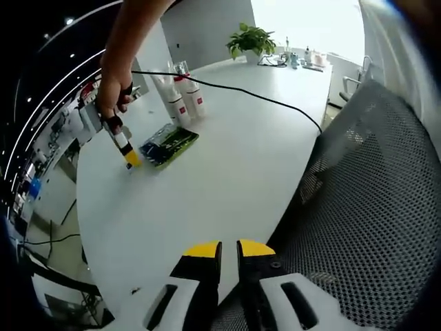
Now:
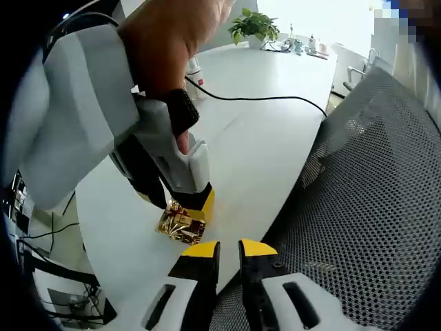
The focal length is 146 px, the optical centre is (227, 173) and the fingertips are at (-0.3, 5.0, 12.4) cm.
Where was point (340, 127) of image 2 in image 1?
[334, 142]
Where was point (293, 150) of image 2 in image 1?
[291, 163]
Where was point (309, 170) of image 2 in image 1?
[307, 186]
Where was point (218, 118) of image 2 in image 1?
[216, 137]
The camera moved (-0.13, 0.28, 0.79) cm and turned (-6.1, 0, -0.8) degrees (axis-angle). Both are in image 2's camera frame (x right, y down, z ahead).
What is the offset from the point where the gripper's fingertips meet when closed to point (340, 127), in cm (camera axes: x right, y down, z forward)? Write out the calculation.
In image 1: (334, 142)
Lens distortion: too large to triangulate
Depth ≈ 17.4 cm
Right of the camera ≈ 18.2 cm
Down from the camera ≈ -7.4 cm
From the fingertips = (right, down, depth) - fingertips = (18.2, -7.4, 17.4) - (-0.3, 5.0, 12.4) = (18.5, -12.4, 5.0) cm
Between the fingers? no
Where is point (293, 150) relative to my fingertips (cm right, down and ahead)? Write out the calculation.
In image 1: (291, 163)
Lens distortion: small
With the camera's turn undone = (291, 163) rotated by (6.1, 0, 0.8) degrees = (292, 148)
Shift in y = 148 - 150 = -2 px, too small to triangulate
Depth ≈ 20.6 cm
Right of the camera ≈ 10.2 cm
Down from the camera ≈ -3.6 cm
From the fingertips = (right, down, depth) - fingertips = (10.2, -3.6, 20.6) - (-0.3, 5.0, 12.4) = (10.5, -8.6, 8.2) cm
Between the fingers? no
